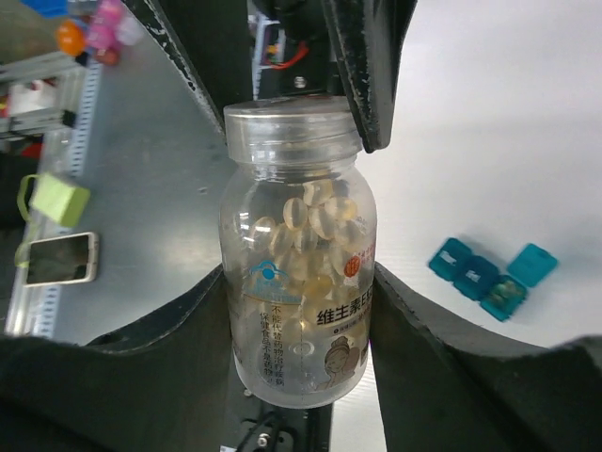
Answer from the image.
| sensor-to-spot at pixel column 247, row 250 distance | 10.5 cm. |
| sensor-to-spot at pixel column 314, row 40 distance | 48.7 cm. |
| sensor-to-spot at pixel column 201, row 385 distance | 9.4 cm. |
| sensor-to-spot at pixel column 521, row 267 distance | 32.9 cm. |
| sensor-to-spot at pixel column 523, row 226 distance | 36.1 cm. |
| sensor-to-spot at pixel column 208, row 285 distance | 11.4 cm. |
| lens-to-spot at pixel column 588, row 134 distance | 35.3 cm. |
